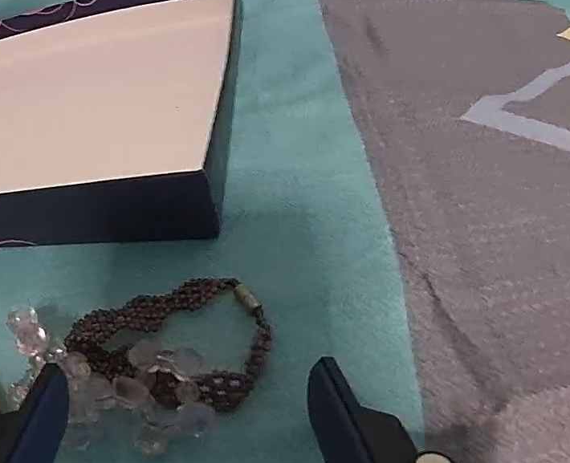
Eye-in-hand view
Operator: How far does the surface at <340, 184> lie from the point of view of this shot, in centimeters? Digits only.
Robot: 18.5
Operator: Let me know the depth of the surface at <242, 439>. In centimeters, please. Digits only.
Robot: 12.4
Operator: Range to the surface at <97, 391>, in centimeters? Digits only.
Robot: 13.5
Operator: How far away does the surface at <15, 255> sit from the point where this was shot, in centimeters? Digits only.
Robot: 17.5
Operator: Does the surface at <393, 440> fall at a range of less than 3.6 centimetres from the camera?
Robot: no
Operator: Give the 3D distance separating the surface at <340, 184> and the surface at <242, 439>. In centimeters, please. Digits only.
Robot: 10.0
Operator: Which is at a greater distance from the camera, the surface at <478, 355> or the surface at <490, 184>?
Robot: surface at <490, 184>
